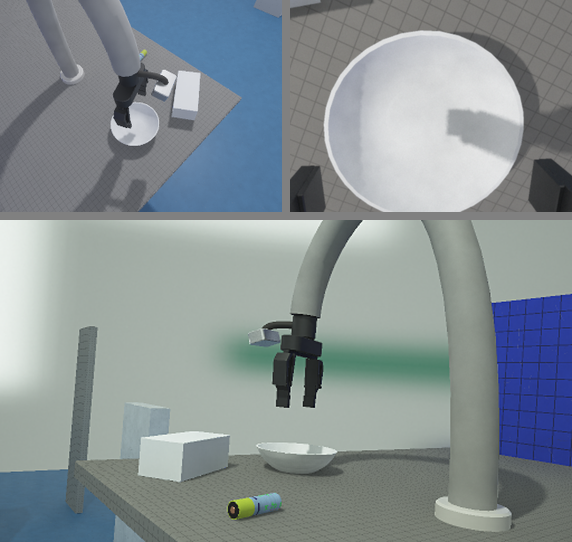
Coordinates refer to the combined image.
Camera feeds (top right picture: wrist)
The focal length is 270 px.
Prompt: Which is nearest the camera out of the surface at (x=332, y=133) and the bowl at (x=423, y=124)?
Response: surface at (x=332, y=133)

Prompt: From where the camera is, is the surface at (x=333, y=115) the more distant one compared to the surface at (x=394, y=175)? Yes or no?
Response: No.

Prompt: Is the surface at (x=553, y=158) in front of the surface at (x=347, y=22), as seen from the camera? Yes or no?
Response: No.

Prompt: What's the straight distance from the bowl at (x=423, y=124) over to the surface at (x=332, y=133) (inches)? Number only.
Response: 3.1

